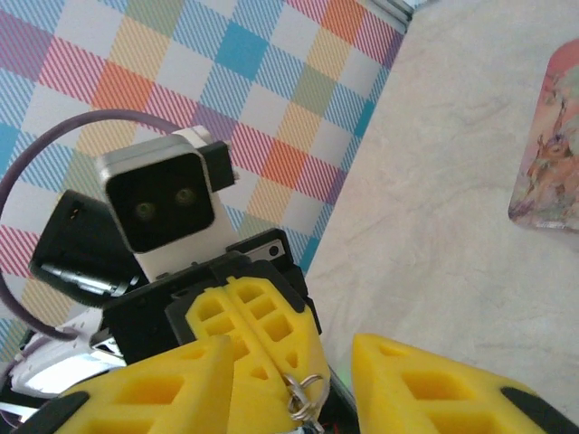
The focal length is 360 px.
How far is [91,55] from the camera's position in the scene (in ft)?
2.074

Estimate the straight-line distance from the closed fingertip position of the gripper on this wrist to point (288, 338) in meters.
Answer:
0.041

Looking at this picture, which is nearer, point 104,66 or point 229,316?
point 229,316

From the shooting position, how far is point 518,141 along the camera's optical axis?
1.415 feet

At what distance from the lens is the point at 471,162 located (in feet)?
1.587

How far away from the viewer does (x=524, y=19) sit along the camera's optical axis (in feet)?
1.596

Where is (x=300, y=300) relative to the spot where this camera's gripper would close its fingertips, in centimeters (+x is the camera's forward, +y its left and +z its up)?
(5.4, -0.5, 0.1)

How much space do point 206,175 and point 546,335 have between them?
36.0 centimetres

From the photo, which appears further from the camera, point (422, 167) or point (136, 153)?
point (422, 167)

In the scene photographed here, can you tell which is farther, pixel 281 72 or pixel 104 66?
pixel 281 72

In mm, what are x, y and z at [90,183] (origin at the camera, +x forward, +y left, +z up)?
(667, 369, 66)

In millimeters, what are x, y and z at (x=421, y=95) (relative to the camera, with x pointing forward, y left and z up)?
(631, -243, 220)

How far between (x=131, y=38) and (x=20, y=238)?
0.420 m

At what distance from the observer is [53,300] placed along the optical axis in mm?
683

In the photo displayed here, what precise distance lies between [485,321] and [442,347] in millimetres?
64

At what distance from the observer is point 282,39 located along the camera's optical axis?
2.424 feet

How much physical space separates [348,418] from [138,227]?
0.496 m

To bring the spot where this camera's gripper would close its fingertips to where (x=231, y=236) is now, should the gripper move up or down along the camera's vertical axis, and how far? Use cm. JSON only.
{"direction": "up", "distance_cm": 2.5}

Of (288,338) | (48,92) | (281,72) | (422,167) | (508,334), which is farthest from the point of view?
(281,72)

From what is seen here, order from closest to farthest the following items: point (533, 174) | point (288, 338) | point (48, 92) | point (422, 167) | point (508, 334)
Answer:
point (288, 338) → point (533, 174) → point (508, 334) → point (422, 167) → point (48, 92)

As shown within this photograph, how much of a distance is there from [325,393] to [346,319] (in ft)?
1.675

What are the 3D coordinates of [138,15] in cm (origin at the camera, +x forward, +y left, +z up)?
(64.5, 26.8, 37.1)

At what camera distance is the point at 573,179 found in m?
0.281

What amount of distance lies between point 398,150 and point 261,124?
293mm

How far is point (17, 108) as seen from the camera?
61.1 cm

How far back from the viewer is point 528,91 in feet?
1.447

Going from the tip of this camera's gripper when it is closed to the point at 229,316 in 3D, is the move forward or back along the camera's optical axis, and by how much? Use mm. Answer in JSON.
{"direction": "forward", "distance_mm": 49}
